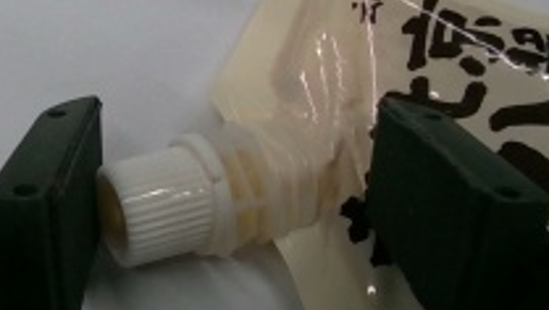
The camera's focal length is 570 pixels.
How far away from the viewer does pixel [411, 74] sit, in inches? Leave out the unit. 4.5
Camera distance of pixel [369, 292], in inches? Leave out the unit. 4.0
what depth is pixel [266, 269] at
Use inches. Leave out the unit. 4.2
